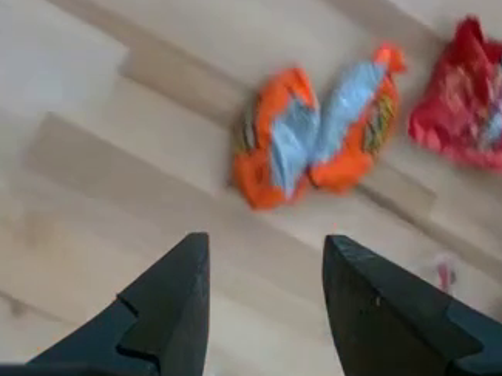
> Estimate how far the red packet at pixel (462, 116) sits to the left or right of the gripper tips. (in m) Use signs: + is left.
-0.110
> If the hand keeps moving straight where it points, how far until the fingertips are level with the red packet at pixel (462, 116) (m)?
0.162
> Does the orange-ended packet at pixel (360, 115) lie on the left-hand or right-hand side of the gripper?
right
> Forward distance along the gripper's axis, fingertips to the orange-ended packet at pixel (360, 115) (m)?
0.147
